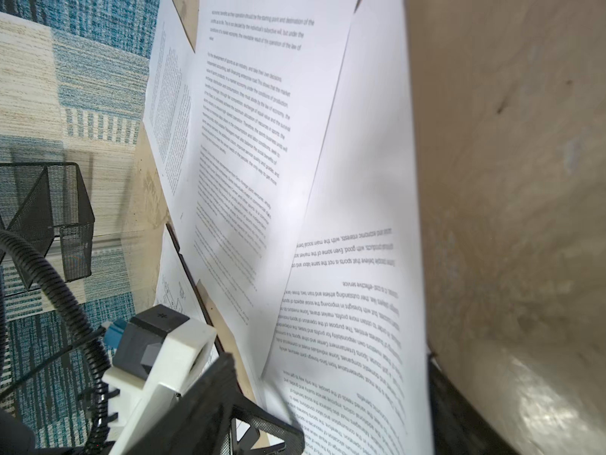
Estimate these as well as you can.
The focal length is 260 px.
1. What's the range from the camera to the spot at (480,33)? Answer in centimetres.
9.1 centimetres.
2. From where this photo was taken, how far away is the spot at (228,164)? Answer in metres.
0.247 metres.
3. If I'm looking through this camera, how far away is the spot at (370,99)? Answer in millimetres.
127 millimetres.
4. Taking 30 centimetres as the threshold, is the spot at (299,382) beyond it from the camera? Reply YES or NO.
NO.
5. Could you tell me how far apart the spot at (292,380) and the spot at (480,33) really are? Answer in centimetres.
23.3 centimetres.
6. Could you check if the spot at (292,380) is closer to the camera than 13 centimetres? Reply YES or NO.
NO.
